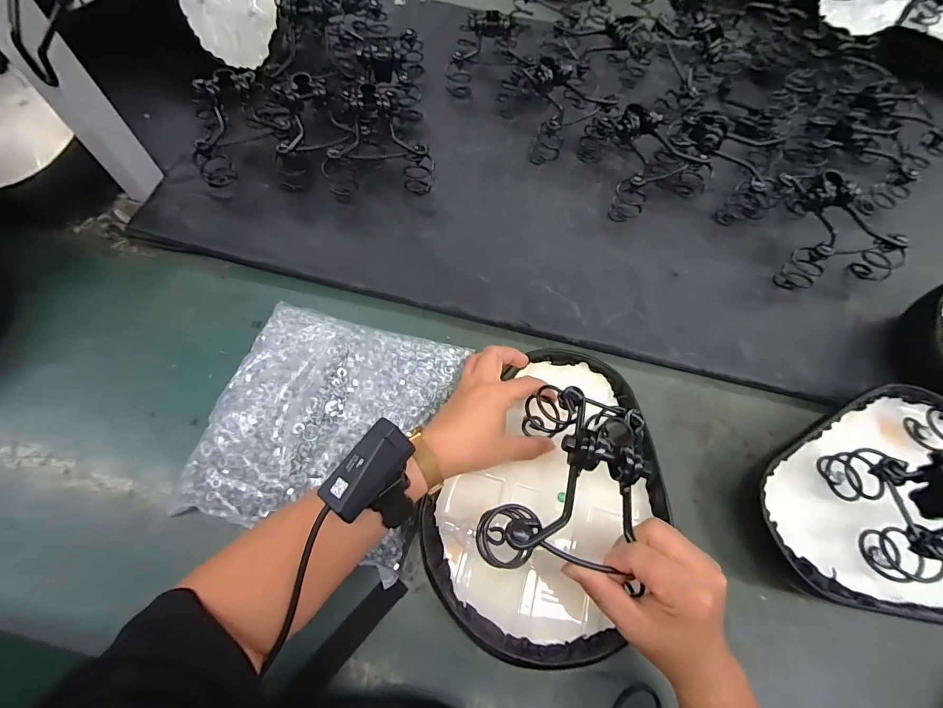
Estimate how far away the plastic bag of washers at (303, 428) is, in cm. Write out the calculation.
Opposite edges: (172, 514), (471, 349)
Actual size ~ 37.9 cm
Apparent size = sqrt((471 - 172)**2 + (514 - 349)**2) = 342 px
Focal length ~ 420 px
Depth = focal length * actual size / apparent size = 420 * 37.9 / 342 = 46.5 cm
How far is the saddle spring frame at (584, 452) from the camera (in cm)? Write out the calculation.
Opposite edges: (547, 385), (639, 596)
Actual size ~ 19.1 cm
Apparent size = sqrt((639 - 547)**2 + (596 - 385)**2) = 230 px
Depth = focal length * actual size / apparent size = 420 * 19.1 / 230 = 34.9 cm
